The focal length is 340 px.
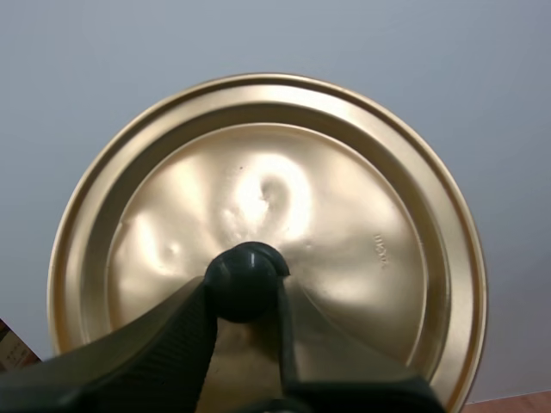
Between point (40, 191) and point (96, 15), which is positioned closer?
point (96, 15)

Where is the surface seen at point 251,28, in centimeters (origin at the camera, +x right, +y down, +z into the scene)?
(-2.7, -16.3, 30.6)

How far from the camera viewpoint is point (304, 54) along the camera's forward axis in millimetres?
317

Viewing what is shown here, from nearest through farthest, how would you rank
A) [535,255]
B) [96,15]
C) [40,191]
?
[96,15], [40,191], [535,255]

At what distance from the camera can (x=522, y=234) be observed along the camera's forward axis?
1.306ft

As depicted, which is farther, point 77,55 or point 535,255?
point 535,255

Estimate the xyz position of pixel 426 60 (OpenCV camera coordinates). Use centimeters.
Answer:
(13.9, -14.0, 31.9)

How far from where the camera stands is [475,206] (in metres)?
0.381

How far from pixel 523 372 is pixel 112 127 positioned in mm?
644

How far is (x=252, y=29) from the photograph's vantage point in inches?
12.05

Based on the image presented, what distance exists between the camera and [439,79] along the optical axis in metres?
0.327

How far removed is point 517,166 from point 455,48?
14.9 centimetres

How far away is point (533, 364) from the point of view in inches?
19.27

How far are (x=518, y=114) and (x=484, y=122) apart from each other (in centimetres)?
3.5

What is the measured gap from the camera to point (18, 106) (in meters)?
0.325

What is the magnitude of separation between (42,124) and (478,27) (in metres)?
0.428

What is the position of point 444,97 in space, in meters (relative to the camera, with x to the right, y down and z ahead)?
(0.163, -0.108, 0.333)

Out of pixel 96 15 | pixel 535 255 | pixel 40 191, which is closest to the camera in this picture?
pixel 96 15

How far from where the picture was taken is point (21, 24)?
11.80 inches

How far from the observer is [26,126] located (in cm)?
32.9

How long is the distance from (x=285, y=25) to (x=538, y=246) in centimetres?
39.1

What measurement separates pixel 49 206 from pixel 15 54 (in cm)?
15.0
